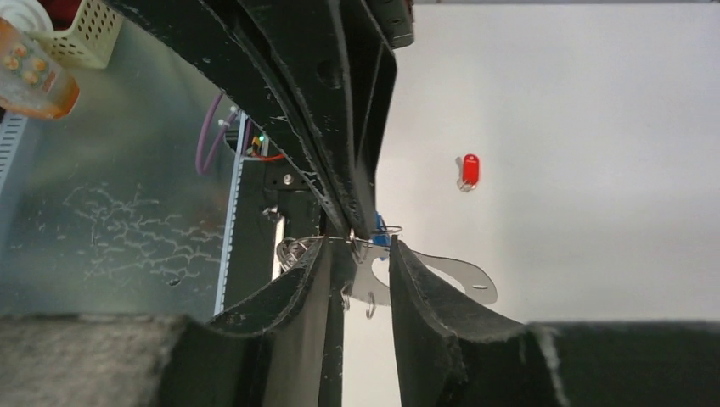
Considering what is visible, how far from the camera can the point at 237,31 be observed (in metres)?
0.090

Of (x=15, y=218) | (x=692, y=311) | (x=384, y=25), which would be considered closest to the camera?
(x=384, y=25)

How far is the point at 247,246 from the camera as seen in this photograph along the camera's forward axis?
1.598 feet

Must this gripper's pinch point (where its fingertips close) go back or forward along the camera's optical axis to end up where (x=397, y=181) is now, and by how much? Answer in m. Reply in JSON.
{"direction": "forward", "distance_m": 0.372}

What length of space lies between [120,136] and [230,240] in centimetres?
24.6

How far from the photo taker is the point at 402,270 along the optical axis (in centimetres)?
10.8

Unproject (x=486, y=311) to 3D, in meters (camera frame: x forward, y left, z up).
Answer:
(0.080, -0.027, -0.024)

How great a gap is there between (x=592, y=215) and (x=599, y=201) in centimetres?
2.6

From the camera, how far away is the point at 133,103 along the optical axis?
567 mm

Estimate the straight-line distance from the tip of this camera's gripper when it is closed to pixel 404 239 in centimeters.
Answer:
35.0

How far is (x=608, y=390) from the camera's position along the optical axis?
0.098 feet

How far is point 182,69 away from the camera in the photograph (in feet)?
1.926

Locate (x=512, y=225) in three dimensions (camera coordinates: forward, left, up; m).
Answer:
(0.496, -0.203, -0.030)

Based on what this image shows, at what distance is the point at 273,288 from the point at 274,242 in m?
0.409

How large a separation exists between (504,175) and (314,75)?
0.471 m

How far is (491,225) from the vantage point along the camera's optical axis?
497mm

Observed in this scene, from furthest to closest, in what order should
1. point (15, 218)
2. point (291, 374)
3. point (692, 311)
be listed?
point (15, 218) → point (692, 311) → point (291, 374)

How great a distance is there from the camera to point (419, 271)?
0.106 m

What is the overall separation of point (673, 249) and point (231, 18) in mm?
603

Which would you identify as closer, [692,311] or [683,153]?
[692,311]

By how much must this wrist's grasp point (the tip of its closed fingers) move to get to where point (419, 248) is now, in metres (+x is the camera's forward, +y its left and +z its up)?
(0.339, -0.077, -0.044)

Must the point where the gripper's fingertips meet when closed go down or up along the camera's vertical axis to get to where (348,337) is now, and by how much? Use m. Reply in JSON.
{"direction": "down", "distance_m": 0.150}

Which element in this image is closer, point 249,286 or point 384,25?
point 384,25

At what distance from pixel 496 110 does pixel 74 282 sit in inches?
25.04

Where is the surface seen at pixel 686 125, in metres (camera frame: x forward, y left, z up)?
(0.542, -0.484, 0.118)

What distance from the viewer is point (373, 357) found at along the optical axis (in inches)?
17.58

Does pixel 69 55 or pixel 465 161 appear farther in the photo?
pixel 69 55
